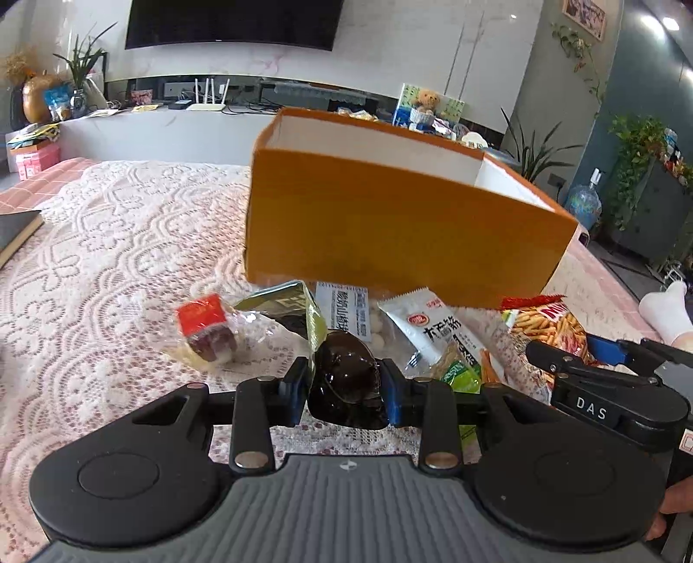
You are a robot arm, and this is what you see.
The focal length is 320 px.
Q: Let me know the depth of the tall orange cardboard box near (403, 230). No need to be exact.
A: The camera is 9in from the tall orange cardboard box near (403, 230).
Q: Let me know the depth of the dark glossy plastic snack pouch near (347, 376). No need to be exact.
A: The camera is 5in from the dark glossy plastic snack pouch near (347, 376).
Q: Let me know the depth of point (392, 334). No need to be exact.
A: The camera is 9in from point (392, 334).
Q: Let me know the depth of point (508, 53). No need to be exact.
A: The camera is 54in from point (508, 53).
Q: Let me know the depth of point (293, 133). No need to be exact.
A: The camera is 14in from point (293, 133).
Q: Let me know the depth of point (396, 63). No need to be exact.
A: The camera is 57in from point (396, 63).
